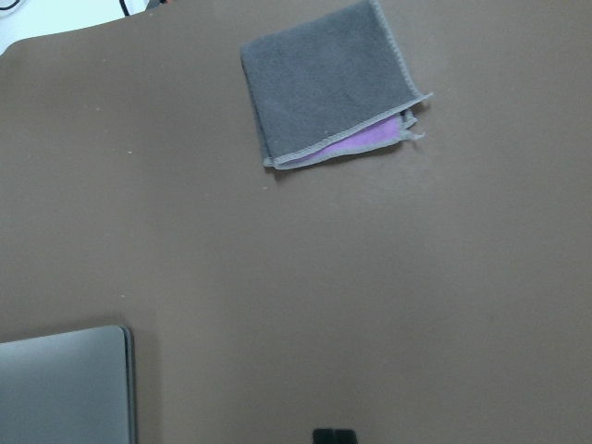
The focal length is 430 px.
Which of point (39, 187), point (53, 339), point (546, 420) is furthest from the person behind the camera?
point (39, 187)

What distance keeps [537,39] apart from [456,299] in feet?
0.714

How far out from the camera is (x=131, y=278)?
0.345 meters

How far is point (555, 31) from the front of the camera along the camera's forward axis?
0.338 meters

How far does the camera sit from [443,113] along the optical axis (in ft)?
1.103

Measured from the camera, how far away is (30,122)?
39.8cm

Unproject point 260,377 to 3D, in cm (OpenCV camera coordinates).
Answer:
(-2.7, 11.4, 31.1)

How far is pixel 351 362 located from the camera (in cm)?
30.4

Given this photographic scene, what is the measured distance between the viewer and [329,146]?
0.335 meters

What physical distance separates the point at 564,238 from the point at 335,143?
178 mm

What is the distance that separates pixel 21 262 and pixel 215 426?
0.714 ft

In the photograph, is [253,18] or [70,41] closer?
[253,18]

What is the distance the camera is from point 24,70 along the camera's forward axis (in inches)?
16.29

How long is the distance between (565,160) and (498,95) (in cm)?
7.0

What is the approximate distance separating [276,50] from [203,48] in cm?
7.2

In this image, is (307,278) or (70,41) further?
(70,41)

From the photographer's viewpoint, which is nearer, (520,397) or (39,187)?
(520,397)

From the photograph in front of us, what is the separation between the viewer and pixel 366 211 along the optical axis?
0.328 m

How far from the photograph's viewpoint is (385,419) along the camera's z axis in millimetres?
292

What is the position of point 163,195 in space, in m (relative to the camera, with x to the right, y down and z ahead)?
(-0.112, -0.021, 0.358)

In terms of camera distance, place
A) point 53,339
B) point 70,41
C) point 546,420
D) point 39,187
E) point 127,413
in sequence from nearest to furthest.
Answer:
point 546,420
point 127,413
point 53,339
point 39,187
point 70,41

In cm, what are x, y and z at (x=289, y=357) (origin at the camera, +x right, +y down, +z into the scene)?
(-0.6, 10.0, 31.1)

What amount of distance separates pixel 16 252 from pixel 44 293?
0.161 ft
